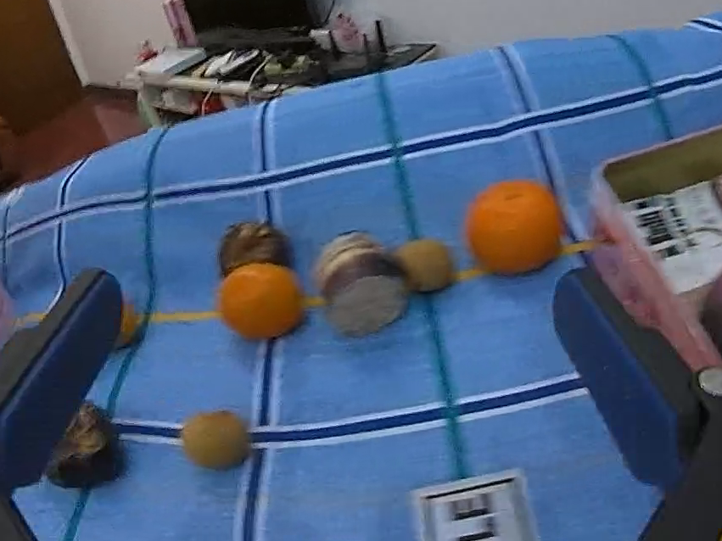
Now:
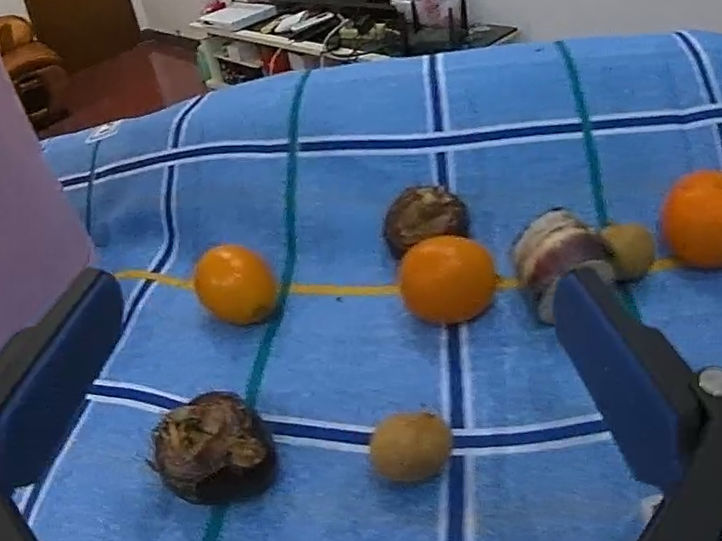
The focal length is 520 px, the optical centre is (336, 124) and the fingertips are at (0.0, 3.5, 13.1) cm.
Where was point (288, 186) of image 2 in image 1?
[146, 232]
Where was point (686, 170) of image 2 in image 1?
[498, 180]
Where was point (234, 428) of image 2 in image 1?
[85, 425]
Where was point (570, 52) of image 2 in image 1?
[386, 83]
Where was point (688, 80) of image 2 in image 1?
[501, 93]
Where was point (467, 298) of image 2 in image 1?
[275, 316]
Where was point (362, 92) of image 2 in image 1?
[204, 143]
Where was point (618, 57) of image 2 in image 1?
[433, 81]
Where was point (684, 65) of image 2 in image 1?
[497, 80]
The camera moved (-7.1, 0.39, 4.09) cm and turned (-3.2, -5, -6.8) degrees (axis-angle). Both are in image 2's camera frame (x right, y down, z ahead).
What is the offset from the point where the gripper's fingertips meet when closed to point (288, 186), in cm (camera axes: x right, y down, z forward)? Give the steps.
In image 1: (146, 232)
Lens distortion: too large to triangulate
Depth ≈ 27.3 cm
Right of the camera = (x - centre x) × depth / focal length = (288 - 336) × 27.3 / 520 = -2.5 cm
Down from the camera = (y - centre y) × depth / focal length = (186 - 124) × 27.3 / 520 = 3.3 cm
From the fingertips = (right, down, depth) - fingertips = (-2.5, 3.3, 27.3) - (0.0, 3.5, 13.1) = (-2.5, -0.2, 14.2) cm
Between the fingers? no
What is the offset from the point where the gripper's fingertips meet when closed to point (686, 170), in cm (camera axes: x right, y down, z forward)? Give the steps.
In image 1: (498, 180)
Lens distortion: too large to triangulate
Depth ≈ 22.2 cm
Right of the camera ≈ 18.0 cm
Down from the camera ≈ 2.3 cm
From the fingertips = (right, down, depth) - fingertips = (18.0, 2.3, 22.2) - (0.0, 3.5, 13.1) = (18.0, -1.2, 9.1) cm
Between the fingers? no
